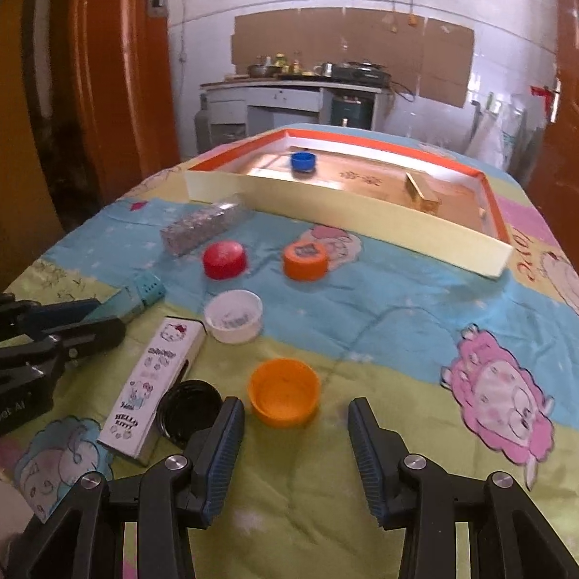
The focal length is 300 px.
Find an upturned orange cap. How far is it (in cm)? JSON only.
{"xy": [285, 392], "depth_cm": 12.7}
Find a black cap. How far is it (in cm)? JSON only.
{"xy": [188, 415], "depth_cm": 11.5}
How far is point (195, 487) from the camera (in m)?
0.069
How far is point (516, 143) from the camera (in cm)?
103.2
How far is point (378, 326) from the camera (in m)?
0.161
